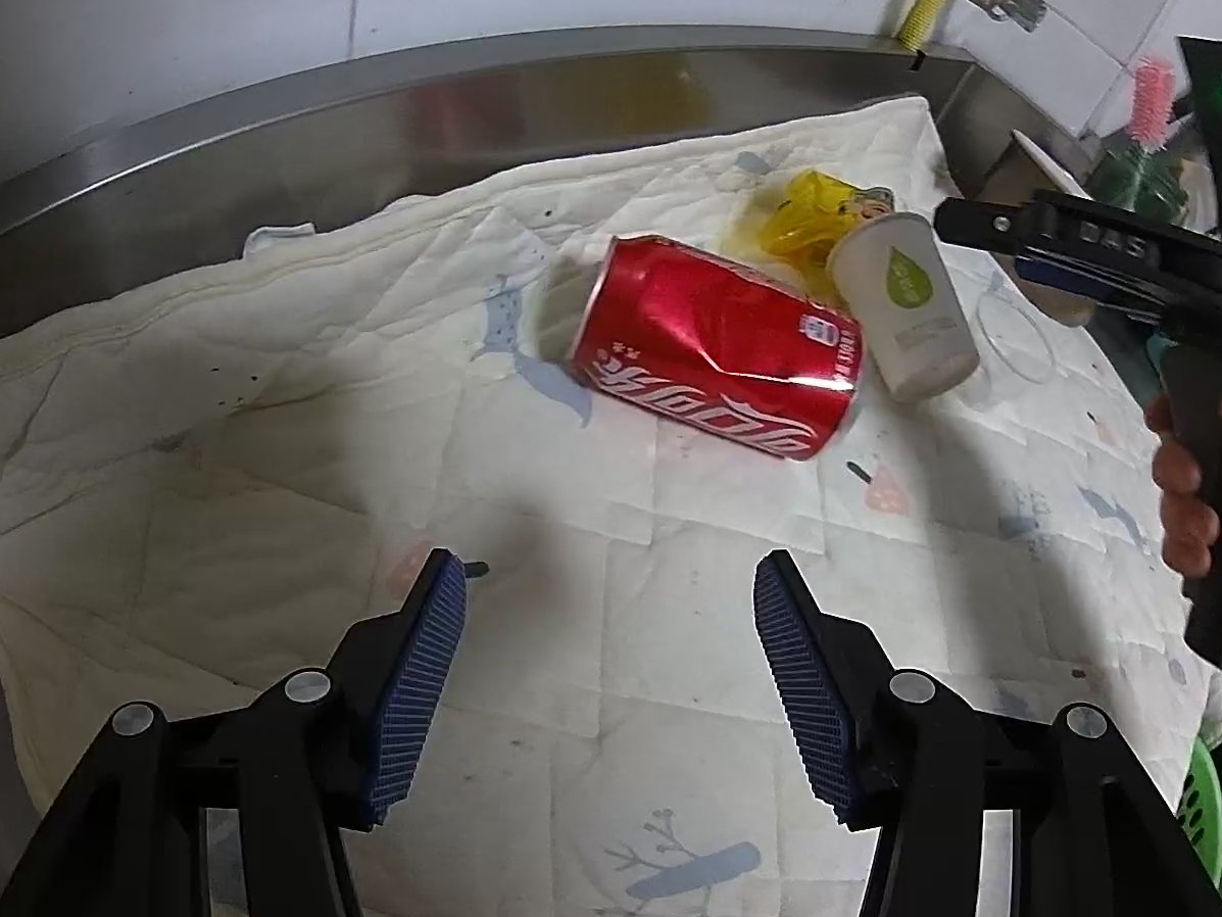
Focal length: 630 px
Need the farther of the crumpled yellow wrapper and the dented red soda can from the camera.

The crumpled yellow wrapper.

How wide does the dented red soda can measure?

6.6 cm.

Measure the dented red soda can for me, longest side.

10.5 cm.

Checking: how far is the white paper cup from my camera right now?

28.4 cm.

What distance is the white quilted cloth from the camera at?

18.5 cm.

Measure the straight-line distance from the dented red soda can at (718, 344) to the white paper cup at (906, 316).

12.5 cm.

